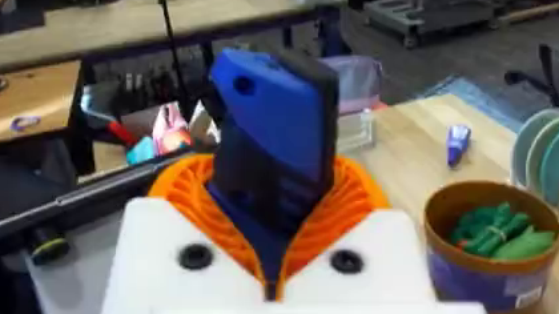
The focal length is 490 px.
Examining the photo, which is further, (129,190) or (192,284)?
(129,190)

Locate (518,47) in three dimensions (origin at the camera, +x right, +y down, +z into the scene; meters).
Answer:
(1.690, -0.782, 3.475)

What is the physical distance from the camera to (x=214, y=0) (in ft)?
7.595

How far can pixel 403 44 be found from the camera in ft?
12.077

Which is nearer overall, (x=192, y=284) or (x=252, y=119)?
(x=192, y=284)

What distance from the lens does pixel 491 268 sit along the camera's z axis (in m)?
0.497

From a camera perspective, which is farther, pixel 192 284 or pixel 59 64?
pixel 59 64

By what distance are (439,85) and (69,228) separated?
119.04 inches

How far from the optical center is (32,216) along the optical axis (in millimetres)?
255

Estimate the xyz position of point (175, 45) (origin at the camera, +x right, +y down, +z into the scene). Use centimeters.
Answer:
(-42.9, -45.7, 195.8)

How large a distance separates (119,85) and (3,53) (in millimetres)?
643

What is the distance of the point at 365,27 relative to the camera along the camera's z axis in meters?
4.181

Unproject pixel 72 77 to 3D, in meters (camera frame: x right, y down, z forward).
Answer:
(-0.686, -0.263, 1.575)

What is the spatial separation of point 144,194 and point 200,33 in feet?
5.895

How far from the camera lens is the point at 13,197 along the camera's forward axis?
77.3cm

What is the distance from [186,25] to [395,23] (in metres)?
2.226

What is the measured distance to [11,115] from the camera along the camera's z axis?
1.341 meters

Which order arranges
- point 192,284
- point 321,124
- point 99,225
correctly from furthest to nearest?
1. point 99,225
2. point 321,124
3. point 192,284

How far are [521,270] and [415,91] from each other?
8.614 feet

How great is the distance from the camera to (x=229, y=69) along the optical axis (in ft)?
0.522

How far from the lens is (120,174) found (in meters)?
0.290

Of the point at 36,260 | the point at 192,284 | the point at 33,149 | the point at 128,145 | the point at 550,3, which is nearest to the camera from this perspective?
the point at 192,284

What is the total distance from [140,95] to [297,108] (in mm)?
2424
